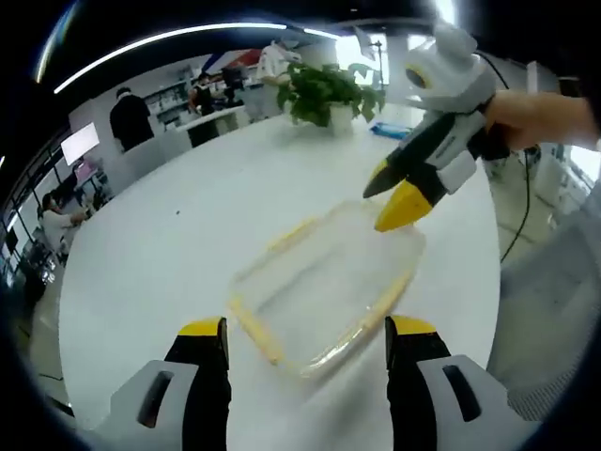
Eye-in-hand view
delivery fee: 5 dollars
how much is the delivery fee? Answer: the delivery fee is 5 dollars.
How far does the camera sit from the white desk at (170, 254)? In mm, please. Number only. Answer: 289
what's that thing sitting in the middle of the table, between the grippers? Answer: it's a clear plastic container with yellowish edges.
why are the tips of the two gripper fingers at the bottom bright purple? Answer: they're yellow, not purple
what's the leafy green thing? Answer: it's a plant in a white pot.
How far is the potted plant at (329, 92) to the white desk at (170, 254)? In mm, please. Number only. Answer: 595
